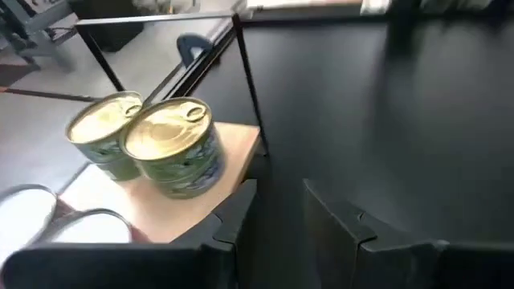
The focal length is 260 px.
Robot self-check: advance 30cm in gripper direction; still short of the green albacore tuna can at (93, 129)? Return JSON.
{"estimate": false}
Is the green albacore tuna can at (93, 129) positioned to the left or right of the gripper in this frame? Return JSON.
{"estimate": "left"}
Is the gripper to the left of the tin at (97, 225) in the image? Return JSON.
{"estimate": false}
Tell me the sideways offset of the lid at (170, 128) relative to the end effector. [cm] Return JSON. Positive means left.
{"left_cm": 9.5}
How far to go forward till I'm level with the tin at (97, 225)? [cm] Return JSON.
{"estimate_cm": 6.4}
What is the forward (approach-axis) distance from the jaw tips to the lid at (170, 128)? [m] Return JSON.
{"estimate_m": 0.142}
